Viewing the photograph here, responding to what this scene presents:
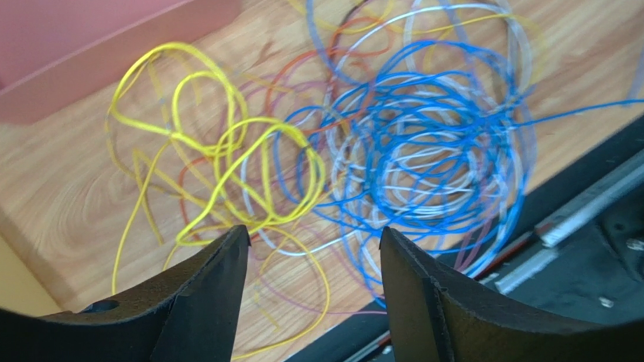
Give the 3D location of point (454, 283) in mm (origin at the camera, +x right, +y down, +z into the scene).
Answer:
(31, 24, 90)

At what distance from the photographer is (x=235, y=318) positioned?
0.417 ft

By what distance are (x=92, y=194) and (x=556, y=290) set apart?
0.373 meters

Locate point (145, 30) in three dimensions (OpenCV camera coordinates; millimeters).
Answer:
(-101, -87, 217)

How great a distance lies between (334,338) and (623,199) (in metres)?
0.267

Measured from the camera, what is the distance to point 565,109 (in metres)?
0.318

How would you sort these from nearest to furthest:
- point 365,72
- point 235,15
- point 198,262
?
1. point 198,262
2. point 235,15
3. point 365,72

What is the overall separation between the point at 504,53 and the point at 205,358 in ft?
1.028

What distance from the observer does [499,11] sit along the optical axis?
30.4 centimetres

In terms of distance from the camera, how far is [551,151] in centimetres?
31.7

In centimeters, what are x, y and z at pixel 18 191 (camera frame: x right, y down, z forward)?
(-21.0, 0.7, 25.6)

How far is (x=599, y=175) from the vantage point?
33.1 cm

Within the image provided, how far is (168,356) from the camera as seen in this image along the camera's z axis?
2.75 inches

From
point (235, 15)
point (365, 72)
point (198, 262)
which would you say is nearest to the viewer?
point (198, 262)

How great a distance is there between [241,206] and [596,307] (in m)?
0.310

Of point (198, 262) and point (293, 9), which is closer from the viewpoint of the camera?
point (198, 262)

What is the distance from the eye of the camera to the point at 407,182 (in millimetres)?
297

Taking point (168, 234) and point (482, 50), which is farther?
point (482, 50)

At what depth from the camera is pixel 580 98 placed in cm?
32.0

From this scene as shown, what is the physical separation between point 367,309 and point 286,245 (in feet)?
0.273

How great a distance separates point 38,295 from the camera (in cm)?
24.6

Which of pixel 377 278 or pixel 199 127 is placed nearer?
pixel 199 127

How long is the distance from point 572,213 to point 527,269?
0.206ft
